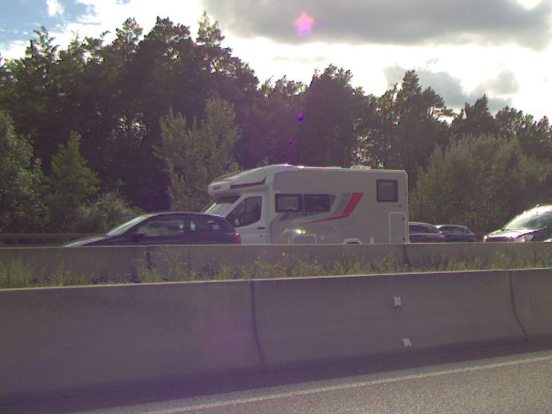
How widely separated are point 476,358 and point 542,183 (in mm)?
46963

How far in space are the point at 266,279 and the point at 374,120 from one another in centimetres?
6712

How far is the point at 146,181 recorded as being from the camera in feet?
215

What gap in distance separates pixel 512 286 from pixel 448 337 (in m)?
1.33

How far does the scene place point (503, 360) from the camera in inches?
262

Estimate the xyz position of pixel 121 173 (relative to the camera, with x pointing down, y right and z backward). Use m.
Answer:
(-2.72, -13.04, -58.11)

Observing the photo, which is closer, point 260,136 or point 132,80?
point 132,80

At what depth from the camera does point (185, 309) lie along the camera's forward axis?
6.07m

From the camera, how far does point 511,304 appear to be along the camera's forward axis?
26.9 ft

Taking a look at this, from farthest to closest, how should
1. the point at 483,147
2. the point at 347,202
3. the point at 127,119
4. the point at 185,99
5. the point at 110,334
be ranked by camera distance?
the point at 127,119
the point at 185,99
the point at 483,147
the point at 347,202
the point at 110,334

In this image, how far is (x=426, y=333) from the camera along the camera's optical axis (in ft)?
24.2

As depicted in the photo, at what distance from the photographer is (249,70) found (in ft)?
216

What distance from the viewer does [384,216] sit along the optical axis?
20.2m

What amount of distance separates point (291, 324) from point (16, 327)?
2.50 m

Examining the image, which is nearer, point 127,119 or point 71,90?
point 71,90

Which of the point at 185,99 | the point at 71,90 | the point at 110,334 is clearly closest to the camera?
the point at 110,334

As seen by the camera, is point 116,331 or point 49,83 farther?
point 49,83

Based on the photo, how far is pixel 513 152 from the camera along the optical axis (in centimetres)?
4927

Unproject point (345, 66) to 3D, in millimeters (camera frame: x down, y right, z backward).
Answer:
(-14415, 7427, -73695)

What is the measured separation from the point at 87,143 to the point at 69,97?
9902 mm

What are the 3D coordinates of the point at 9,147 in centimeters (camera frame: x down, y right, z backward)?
(-274, -1271, -3289)

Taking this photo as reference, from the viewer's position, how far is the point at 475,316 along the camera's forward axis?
7.85 m

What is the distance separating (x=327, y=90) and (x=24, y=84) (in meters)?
27.6
